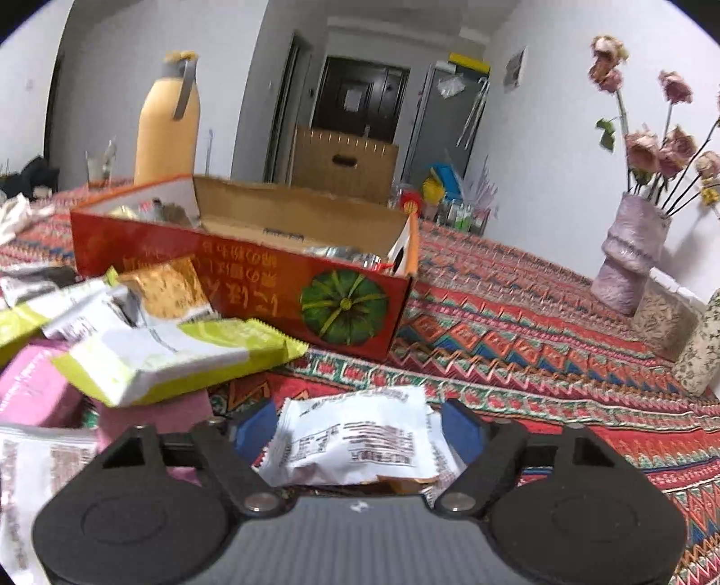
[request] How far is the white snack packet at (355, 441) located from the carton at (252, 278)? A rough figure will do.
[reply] 5in
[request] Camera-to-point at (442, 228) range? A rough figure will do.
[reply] 27in
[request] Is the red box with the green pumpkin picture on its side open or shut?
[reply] The box is open at the top.
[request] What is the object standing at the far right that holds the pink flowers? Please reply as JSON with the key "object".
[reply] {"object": "vase"}
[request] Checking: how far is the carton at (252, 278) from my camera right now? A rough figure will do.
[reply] 9in
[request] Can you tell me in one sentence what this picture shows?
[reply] A gripper is poised over a table with a patterned red cloth, where snack packets lie around an open box, with a vase of flowers off to the right and a dark door in the background.
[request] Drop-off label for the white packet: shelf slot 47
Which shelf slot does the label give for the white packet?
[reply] Shelf slot 47
